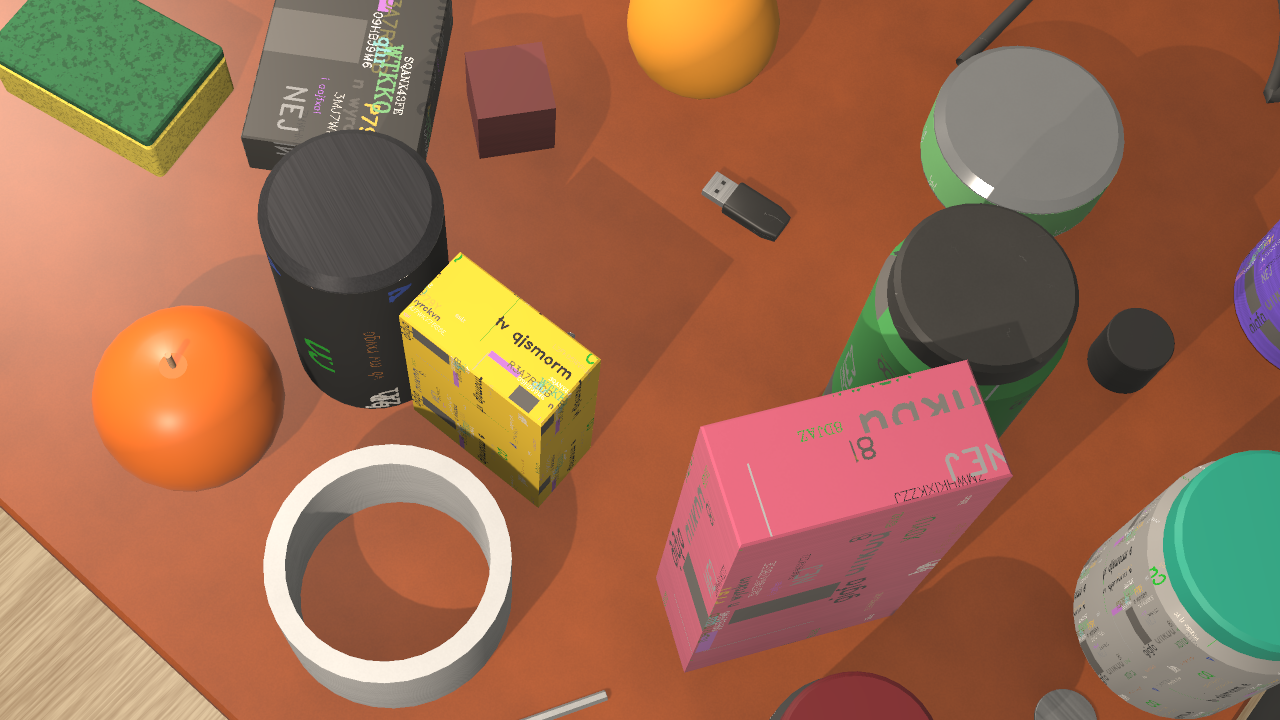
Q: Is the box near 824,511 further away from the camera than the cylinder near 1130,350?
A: no
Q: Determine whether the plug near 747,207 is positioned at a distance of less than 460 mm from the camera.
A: no
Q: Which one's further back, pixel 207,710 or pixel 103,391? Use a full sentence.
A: As for pixel 207,710 and pixel 103,391, the farther away is pixel 207,710.
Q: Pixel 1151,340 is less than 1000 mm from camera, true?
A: yes
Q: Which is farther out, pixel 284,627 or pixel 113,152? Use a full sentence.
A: Between pixel 284,627 and pixel 113,152, the greater distance from the camera belongs to pixel 113,152.
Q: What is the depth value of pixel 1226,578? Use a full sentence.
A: The z-distance from the camera to pixel 1226,578 is 565 mm.
